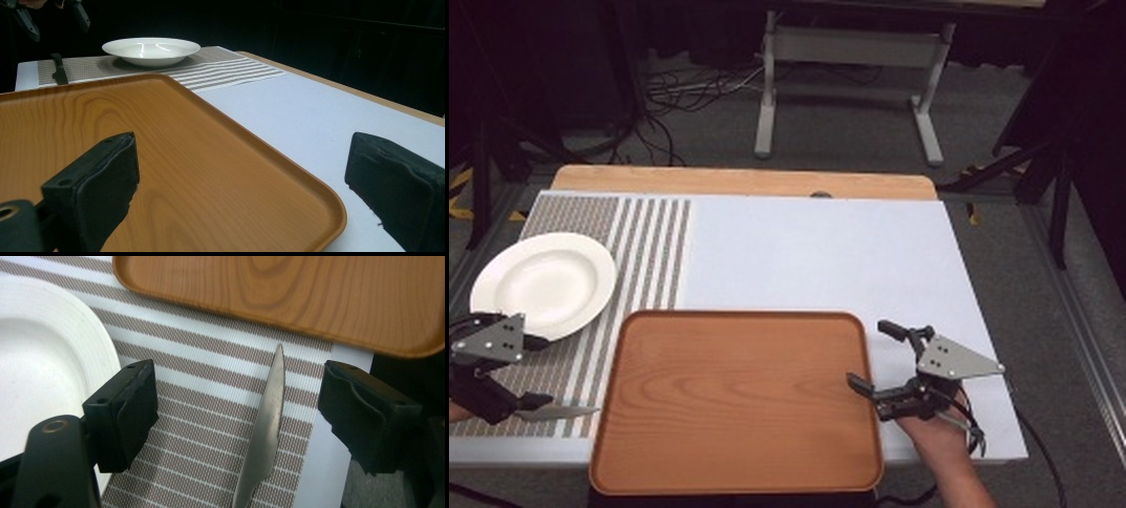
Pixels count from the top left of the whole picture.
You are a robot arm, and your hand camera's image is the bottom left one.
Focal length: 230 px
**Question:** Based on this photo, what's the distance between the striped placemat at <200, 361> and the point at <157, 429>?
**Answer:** Around 6.3 centimeters, point to point.

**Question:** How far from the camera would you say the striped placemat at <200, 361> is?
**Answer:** 18.4 centimeters, roughly.

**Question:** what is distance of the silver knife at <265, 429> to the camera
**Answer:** 16.6 centimeters.

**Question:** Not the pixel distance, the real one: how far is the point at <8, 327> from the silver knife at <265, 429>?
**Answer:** It's about 22.1 centimeters.

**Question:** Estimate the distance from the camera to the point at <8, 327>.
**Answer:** It's 18.5 centimeters away.

